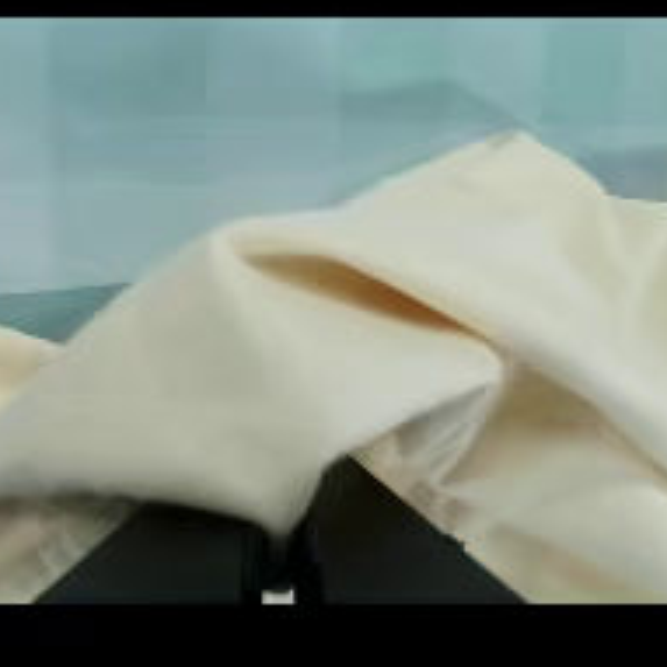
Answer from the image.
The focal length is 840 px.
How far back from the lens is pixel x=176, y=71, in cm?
approx. 20.3 cm
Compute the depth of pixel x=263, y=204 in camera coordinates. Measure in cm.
approx. 22.4 cm
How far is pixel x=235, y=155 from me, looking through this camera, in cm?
approx. 21.7 cm
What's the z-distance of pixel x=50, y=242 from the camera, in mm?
approx. 193 mm
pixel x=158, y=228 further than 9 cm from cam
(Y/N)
Y
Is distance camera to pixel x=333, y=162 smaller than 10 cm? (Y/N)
N
